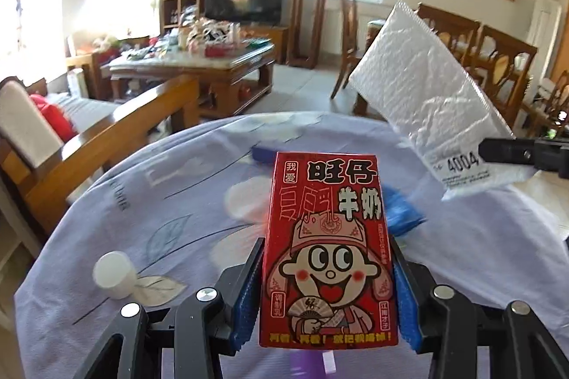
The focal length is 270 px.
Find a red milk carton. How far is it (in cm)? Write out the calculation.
Location: (328, 256)
Endpoints: (264, 249), (390, 254)
Span in pixels = √((390 − 264)² + (254 − 249)²) = 126 px
True span ≈ 4.9 cm
Depth = focal length × true span / span in pixels = 270 × 4.9 / 126 = 10.5 cm
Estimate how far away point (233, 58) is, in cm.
169.2
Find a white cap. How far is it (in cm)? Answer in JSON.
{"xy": [114, 274], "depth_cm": 15.0}
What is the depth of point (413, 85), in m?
0.19
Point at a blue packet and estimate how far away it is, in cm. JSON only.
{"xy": [400, 211], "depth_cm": 23.7}
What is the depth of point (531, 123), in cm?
199.5
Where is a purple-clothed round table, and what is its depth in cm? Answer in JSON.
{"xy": [179, 200], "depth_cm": 24.5}
